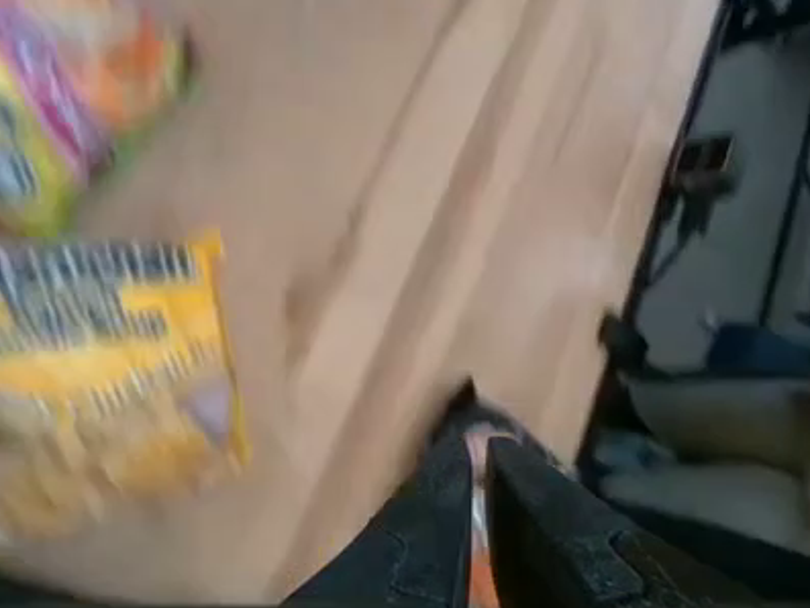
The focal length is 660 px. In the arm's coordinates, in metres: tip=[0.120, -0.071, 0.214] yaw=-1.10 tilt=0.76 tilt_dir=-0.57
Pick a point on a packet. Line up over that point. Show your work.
Packet: at (23, 396)
Going straight down, the gripper lands at: (146, 401)
Gap right in the image ~ -0.041 m
Gap up in the image ~ 0.004 m
Image right, in the arm's axes = (cos(yaw), sin(yaw)) = (cos(-1.10), sin(-1.10)) = (0.454, -0.891)
Image up, in the arm's axes = (-sin(yaw), cos(yaw)) = (0.891, 0.454)
Move = gap right * image right + gap up * image up = -0.041 * (0.454, -0.891) + 0.004 * (0.891, 0.454) = (-0.015, 0.038) m
Target = tip + move = (0.120, -0.071) + (-0.015, 0.038) = (0.105, -0.033) m
Length of the move = sqrt((-0.015)**2 + 0.038**2) = 0.041 m
Already lined up (within 0.02 m)? 0.041 >= 0.02, so no
